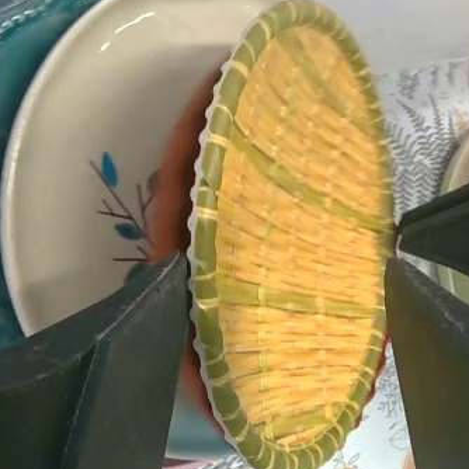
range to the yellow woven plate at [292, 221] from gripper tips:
8.7 cm
